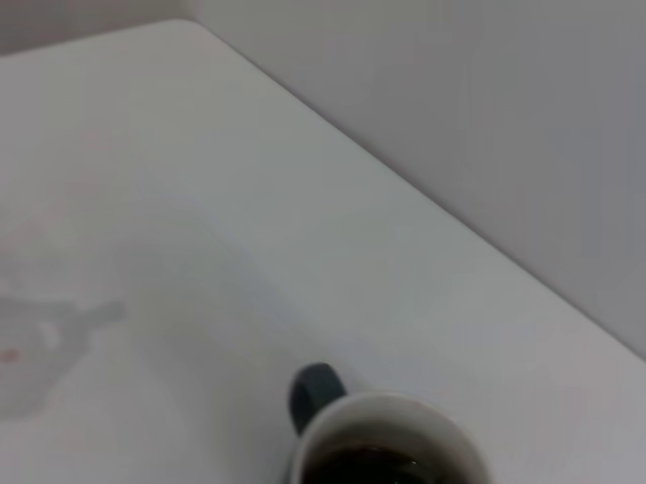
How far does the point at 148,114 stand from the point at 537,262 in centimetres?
33.8

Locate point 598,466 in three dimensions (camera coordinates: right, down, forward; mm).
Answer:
(148, 123, 341)

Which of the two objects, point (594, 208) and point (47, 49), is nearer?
point (594, 208)

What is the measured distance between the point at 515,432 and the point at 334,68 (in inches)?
12.56

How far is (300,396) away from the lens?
0.290 meters

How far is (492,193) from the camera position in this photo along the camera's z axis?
43.6cm

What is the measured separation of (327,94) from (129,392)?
0.312 meters

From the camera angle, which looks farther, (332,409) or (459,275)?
(459,275)

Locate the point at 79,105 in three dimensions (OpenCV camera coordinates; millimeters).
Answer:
(-212, -117, 522)

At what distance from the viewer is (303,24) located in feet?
1.709

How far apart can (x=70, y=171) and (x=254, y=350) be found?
8.37 inches

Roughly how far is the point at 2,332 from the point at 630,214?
14.48 inches

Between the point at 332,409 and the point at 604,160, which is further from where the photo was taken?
the point at 604,160

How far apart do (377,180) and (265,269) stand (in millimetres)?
134

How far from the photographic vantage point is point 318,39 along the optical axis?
514 mm

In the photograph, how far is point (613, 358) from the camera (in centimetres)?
39.5

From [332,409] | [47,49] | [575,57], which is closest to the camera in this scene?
[332,409]

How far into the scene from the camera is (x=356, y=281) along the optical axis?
0.413 metres

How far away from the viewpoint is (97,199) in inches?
17.40

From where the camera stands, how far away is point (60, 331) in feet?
1.177

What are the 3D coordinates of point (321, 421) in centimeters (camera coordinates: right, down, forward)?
(-0.3, 7.2, 24.6)

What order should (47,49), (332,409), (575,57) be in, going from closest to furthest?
1. (332,409)
2. (575,57)
3. (47,49)

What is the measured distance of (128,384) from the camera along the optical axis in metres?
0.339
